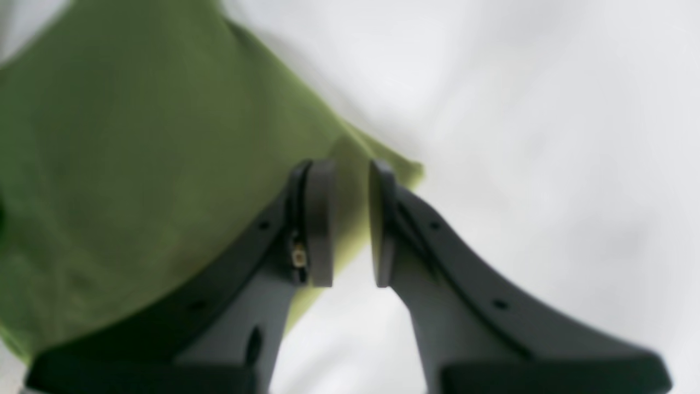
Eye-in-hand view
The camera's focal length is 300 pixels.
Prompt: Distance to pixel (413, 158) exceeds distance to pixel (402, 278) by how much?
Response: 7 cm

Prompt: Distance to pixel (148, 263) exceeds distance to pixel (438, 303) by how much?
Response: 8 cm

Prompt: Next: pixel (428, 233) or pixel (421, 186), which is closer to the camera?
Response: Pixel (428, 233)

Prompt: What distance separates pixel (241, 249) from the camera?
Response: 7 cm

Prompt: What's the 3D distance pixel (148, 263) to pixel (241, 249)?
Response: 11 cm

